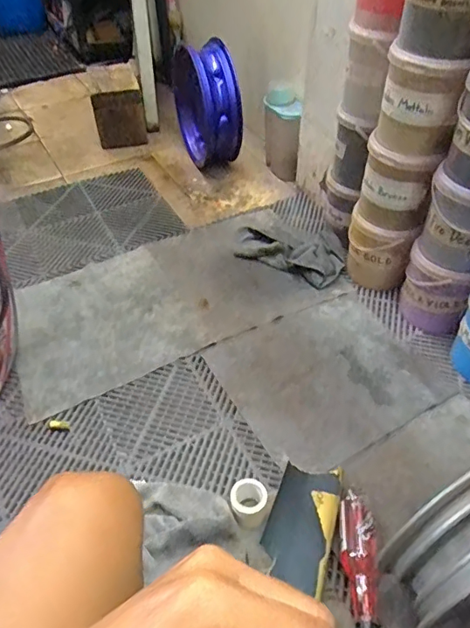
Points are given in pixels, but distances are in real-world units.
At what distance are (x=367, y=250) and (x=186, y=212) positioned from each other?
1.783ft

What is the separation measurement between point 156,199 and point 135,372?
0.611m

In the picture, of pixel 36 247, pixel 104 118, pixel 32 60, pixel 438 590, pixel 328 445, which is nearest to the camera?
pixel 438 590

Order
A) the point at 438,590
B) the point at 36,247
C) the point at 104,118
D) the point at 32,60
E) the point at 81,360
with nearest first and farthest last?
1. the point at 438,590
2. the point at 81,360
3. the point at 36,247
4. the point at 104,118
5. the point at 32,60

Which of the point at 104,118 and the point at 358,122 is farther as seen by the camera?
the point at 104,118

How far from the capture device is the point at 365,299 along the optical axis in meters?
1.134

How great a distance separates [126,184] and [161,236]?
0.272 m

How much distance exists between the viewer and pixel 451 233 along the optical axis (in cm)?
91.7

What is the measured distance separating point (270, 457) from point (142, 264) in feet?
1.987

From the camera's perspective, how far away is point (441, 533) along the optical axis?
0.523 m

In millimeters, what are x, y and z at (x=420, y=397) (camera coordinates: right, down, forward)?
(356, 160, 940)

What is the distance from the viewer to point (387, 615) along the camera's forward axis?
674 millimetres

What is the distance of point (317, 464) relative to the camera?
834 mm

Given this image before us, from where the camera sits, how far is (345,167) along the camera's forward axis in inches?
45.12

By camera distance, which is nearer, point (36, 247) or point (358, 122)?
point (358, 122)

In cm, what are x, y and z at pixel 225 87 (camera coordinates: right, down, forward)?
(-2.6, -63.5, 137.3)

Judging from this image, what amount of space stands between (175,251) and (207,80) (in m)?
0.490

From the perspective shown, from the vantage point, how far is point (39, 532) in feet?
1.423

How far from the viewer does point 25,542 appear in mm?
433

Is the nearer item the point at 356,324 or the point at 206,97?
the point at 356,324

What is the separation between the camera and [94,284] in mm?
1177

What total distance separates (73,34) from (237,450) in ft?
7.232

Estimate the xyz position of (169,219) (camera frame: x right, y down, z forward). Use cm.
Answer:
(-17.9, -25.6, 133.4)
